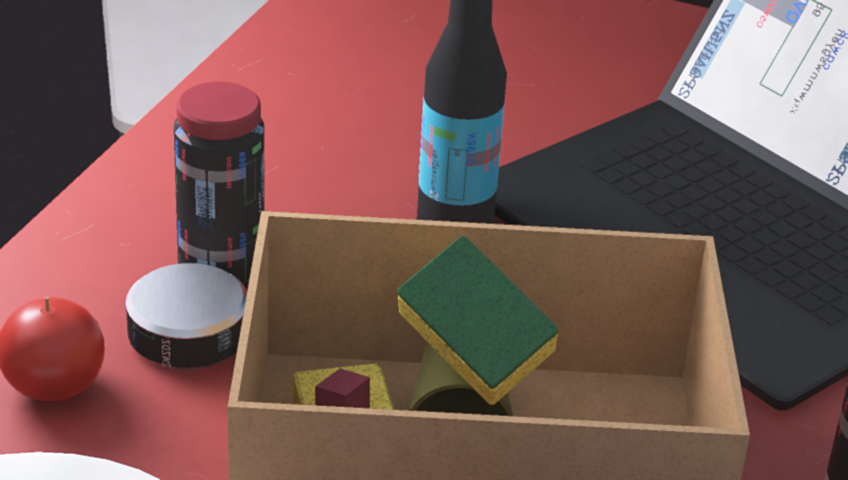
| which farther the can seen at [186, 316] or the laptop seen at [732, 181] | The laptop. |
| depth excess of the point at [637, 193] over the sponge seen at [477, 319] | 0.32 metres. |
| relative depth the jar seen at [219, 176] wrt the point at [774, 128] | -0.23 metres. |
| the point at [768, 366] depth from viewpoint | 1.27 metres. |
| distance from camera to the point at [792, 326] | 1.31 metres. |
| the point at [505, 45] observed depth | 1.66 metres. |
